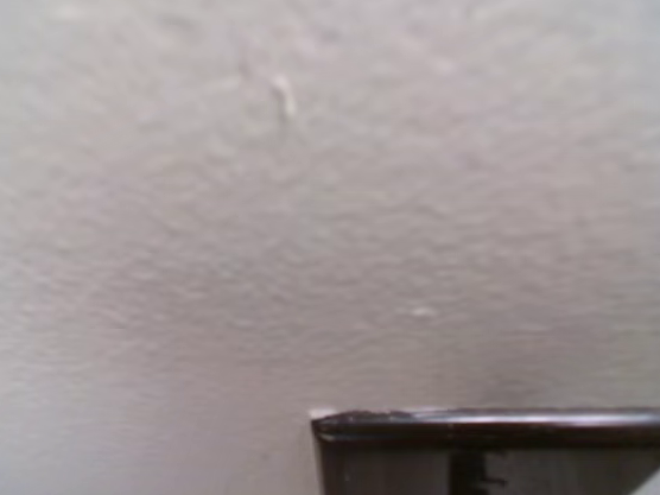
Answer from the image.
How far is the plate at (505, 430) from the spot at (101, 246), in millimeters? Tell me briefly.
Between the plate at (505, 430) and the spot at (101, 246), the distance is 77 millimeters.

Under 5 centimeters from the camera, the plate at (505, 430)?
No.

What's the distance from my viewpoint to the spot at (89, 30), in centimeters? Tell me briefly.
From the lens, the spot at (89, 30) is about 6 centimeters away.

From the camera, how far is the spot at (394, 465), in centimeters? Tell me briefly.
Along the camera's viewing axis, the spot at (394, 465) is 14 centimeters out.

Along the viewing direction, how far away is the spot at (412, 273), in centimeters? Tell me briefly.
Relative to the camera, the spot at (412, 273) sits at a depth of 9 centimeters.

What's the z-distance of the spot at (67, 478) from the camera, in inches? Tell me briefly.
The z-distance from the camera to the spot at (67, 478) is 6 inches.

